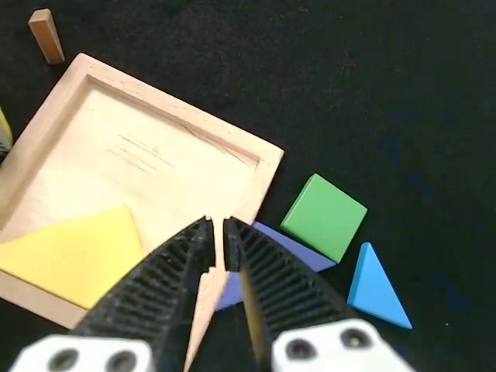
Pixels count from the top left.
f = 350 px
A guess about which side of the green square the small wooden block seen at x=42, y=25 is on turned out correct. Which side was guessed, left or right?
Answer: left
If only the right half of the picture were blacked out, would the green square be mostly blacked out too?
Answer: yes
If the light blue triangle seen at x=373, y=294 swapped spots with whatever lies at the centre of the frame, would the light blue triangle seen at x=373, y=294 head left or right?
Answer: left
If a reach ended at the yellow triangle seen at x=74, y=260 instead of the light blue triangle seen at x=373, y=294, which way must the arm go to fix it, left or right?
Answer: right
